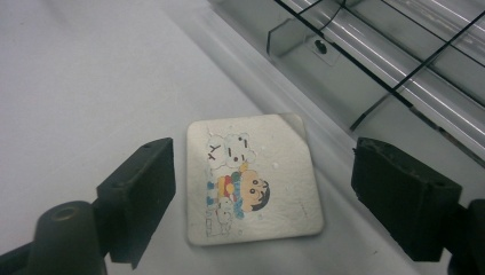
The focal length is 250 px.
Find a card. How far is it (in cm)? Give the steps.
Position in the image: (253, 198)
Opposite edges: (188, 184), (313, 172)
Apparent size = √((313 − 188)² + (184 − 172)²) = 126 px
Real size ≈ 5.8 cm
Distance = focal length × real size ÷ apparent size = 250 × 5.8 ÷ 126 = 11.5 cm
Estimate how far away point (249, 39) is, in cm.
15.0
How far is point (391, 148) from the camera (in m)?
0.080
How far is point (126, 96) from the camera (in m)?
0.139
